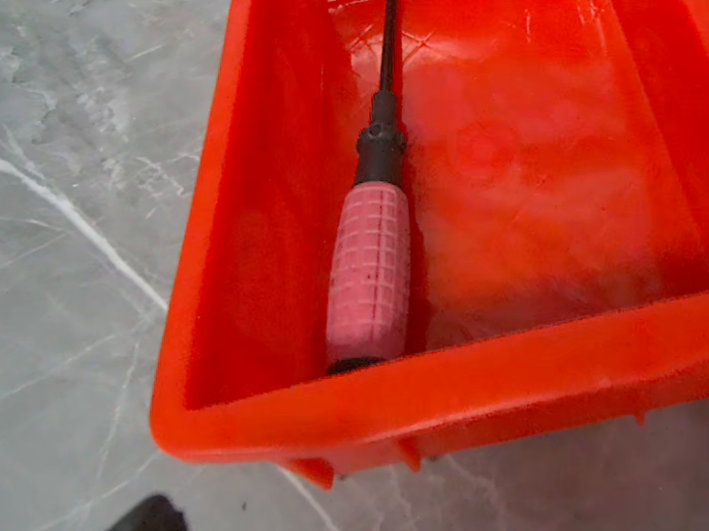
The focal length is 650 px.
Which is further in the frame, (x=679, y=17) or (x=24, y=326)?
(x=24, y=326)

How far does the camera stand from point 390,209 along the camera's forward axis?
18.8 cm

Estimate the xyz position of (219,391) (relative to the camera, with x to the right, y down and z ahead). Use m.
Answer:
(-0.026, 0.023, 0.147)

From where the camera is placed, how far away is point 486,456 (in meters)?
0.173

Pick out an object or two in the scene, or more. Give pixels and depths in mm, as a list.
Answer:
- screwdriver (369, 262): 179 mm

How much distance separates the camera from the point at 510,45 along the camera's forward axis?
237 mm

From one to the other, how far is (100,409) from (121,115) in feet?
0.379

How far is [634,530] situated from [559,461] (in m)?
0.022

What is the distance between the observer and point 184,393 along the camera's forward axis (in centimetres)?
13.6

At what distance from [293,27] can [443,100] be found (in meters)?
0.058

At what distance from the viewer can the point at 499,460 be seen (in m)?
0.172

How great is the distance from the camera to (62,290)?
23.8 cm

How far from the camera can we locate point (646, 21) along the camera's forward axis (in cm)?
18.6

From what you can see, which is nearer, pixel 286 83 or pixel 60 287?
pixel 286 83

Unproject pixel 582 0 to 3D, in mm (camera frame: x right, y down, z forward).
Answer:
(91, -99, 238)

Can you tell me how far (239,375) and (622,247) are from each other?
4.41 inches

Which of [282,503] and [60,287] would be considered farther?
[60,287]

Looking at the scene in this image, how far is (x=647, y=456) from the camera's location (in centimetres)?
16.1
